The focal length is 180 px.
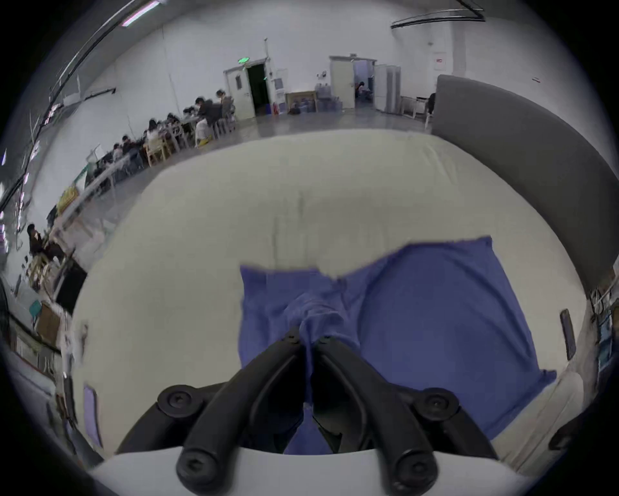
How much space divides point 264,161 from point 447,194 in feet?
2.12

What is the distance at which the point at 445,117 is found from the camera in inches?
31.17

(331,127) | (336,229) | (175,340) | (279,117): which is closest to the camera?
(175,340)

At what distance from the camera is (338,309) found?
18.2cm

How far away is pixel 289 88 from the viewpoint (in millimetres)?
4486

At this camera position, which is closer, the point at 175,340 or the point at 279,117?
the point at 175,340

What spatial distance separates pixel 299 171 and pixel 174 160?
4192 millimetres

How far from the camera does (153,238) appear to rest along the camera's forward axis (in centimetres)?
40.8

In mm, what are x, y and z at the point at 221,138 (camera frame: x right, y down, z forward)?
(-2102, -2634, 3526)

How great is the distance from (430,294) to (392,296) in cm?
7.0

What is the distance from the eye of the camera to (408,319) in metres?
0.23

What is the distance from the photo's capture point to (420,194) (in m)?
0.43

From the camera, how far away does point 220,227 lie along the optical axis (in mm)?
400

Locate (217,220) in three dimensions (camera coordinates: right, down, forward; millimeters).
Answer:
(-232, -73, 420)

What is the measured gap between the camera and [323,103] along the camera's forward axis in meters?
4.57

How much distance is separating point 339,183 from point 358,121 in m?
4.27

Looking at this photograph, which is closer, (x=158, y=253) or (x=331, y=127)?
(x=158, y=253)

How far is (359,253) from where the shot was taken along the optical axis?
31.8 cm

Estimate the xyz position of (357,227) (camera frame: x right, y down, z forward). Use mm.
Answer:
(97, -43, 361)

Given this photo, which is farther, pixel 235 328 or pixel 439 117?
pixel 439 117

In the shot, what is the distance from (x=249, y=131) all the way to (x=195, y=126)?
1360 millimetres

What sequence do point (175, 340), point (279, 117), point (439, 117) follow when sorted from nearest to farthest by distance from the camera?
point (175, 340) < point (439, 117) < point (279, 117)

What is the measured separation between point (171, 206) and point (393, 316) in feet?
2.33
